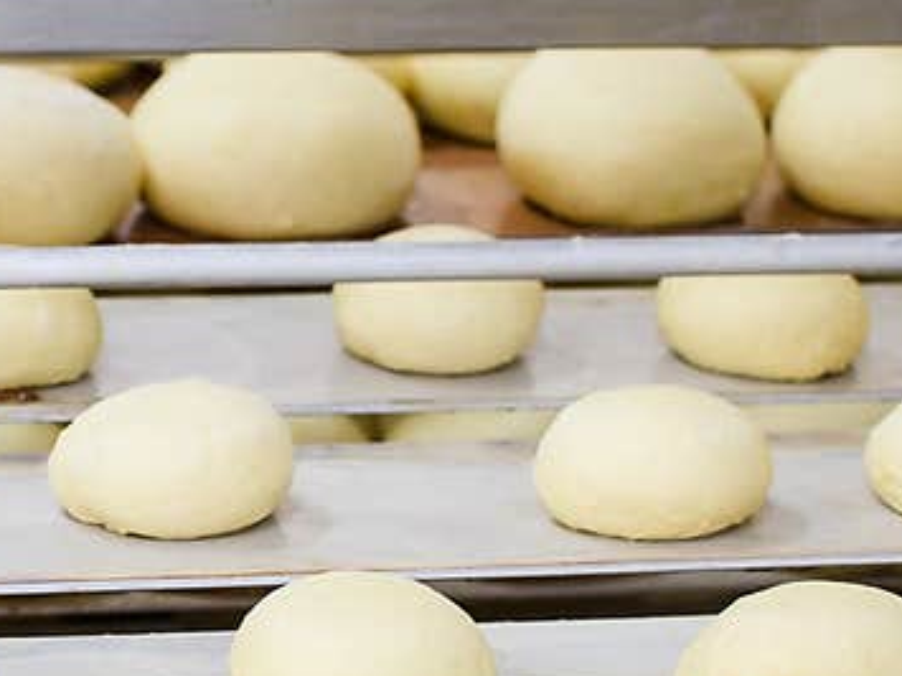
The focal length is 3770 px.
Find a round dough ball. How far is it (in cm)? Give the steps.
Location: (275, 146)
Edge pixels: (133, 135), (417, 153)
Apparent span = √((417 − 133)² + (153 − 135)²) = 285 px
True span ≈ 9.0 cm
Depth = focal length × true span / apparent span = 3770 × 9.0 / 285 = 119.1 cm
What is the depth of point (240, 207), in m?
1.187
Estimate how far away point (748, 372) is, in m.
1.115
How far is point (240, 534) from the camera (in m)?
1.026
